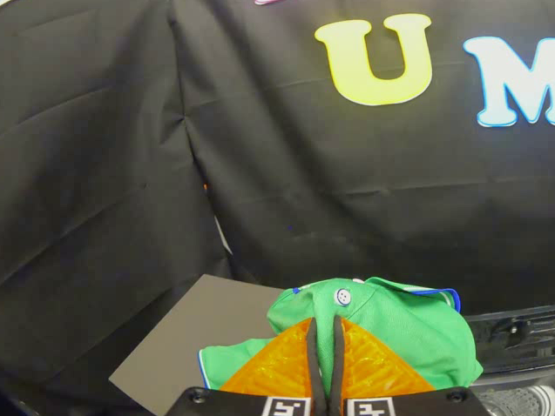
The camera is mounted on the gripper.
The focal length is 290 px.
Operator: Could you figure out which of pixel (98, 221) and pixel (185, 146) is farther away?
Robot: Pixel (185, 146) is the farther one.
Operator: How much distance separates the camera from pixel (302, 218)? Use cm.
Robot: Depth: 92.8 centimetres.
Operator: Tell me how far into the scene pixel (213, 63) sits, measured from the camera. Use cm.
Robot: Looks like 77.7 centimetres.
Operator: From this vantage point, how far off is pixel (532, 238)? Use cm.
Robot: Roughly 61.9 centimetres.
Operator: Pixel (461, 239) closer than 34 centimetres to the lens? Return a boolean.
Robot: False
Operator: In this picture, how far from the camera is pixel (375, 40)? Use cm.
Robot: Approximately 63.3 centimetres.
